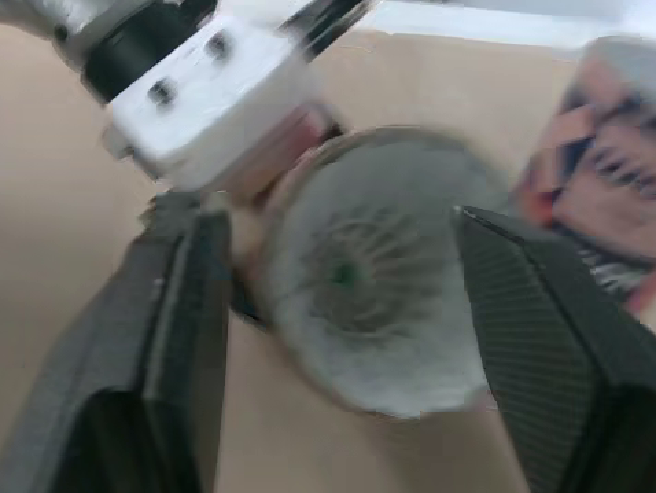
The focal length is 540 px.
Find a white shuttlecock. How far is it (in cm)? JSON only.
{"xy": [400, 322], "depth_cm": 15.9}
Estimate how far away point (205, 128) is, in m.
0.131
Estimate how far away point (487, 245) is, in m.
0.088
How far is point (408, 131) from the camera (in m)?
0.138
